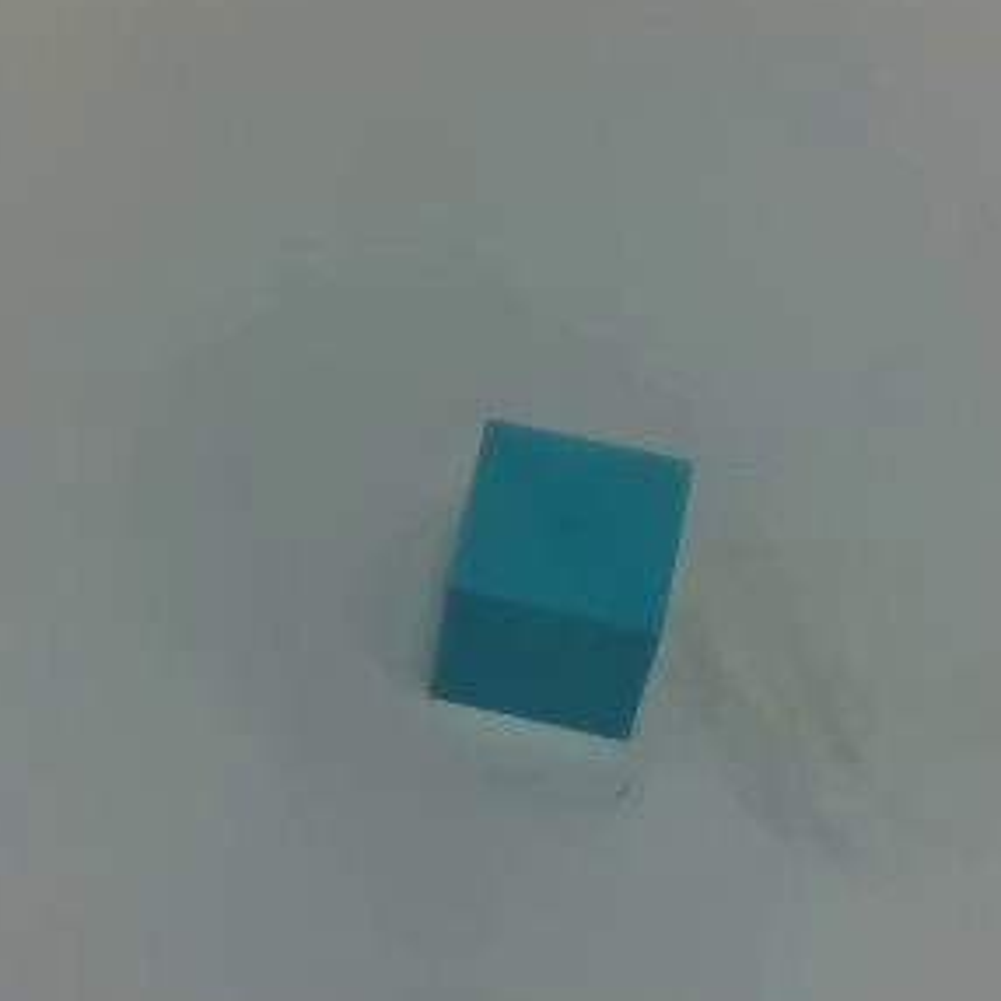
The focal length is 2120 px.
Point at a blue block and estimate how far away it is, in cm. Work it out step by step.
Location: (558, 593)
Opposite edges: (530, 720), (591, 443)
Apparent size = √((591 − 530)² + (720 − 443)²) = 284 px
Real size ≈ 5.4 cm
Depth = focal length × real size / apparent size = 2120 × 5.4 / 284 = 40.3 cm
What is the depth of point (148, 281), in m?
0.467
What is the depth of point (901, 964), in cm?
39.0
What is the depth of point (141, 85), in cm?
50.2
